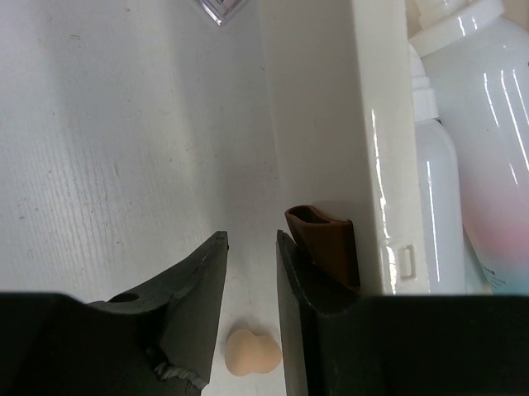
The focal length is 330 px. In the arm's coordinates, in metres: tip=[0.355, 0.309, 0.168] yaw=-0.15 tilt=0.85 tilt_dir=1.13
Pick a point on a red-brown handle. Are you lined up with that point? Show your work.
Red-brown handle: pixel (326, 239)
Where the gripper would land if lowered vertically: (206, 208)
Gap right in the picture ~ 0.008 m
Gap up in the picture ~ 0.010 m, after correcting for the viewing angle (in raw pixels, the point is below the landing spot)
Picture right, in the arm's axes = (cos(yaw), sin(yaw)) = (cos(-0.15), sin(-0.15)) = (0.989, -0.149)
Picture up, in the arm's axes = (-sin(yaw), cos(yaw)) = (0.149, 0.989)
Move = gap right * picture right + gap up * picture up = 0.008 * (0.989, -0.149) + 0.010 * (0.149, 0.989) = (0.009, 0.009) m
New position = tip + move = (0.355, 0.309) + (0.009, 0.009) = (0.364, 0.318) m
Distance to move = sqrt(0.009**2 + 0.009**2) = 0.013 m
Lined up (within 0.02 m)? 0.013 < 0.02, so yes
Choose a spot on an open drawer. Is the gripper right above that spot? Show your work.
Open drawer: pixel (364, 99)
Where the gripper would land if lowered vertically: (206, 208)
Gap right in the picture ~ 0.008 m
Gap up in the picture ~ 0.049 m
Picture right, in the arm's axes = (cos(yaw), sin(yaw)) = (cos(-0.15), sin(-0.15)) = (0.989, -0.149)
Picture up, in the arm's axes = (-sin(yaw), cos(yaw)) = (0.149, 0.989)
Move = gap right * picture right + gap up * picture up = 0.008 * (0.989, -0.149) + 0.049 * (0.149, 0.989) = (0.015, 0.047) m
New position = tip + move = (0.355, 0.309) + (0.015, 0.047) = (0.370, 0.356) m
Distance to move = sqrt(0.015**2 + 0.047**2) = 0.049 m
Lined up (within 0.02 m)? 0.049 >= 0.02, so no
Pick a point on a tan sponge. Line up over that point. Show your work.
Tan sponge: pixel (252, 352)
Where the gripper would land if lowered vertically: (206, 208)
Gap right in the picture ~ 0.036 m
Gap up in the picture ~ -0.126 m
Picture right, in the arm's axes = (cos(yaw), sin(yaw)) = (cos(-0.15), sin(-0.15)) = (0.989, -0.149)
Picture up, in the arm's axes = (-sin(yaw), cos(yaw)) = (0.149, 0.989)
Move = gap right * picture right + gap up * picture up = 0.036 * (0.989, -0.149) + (-0.126) * (0.149, 0.989) = (0.017, -0.130) m
New position = tip + move = (0.355, 0.309) + (0.017, -0.130) = (0.372, 0.179) m
Distance to move = sqrt(0.017**2 + (-0.130)**2) = 0.131 m
Already lined up (within 0.02 m)? 0.131 >= 0.02, so no
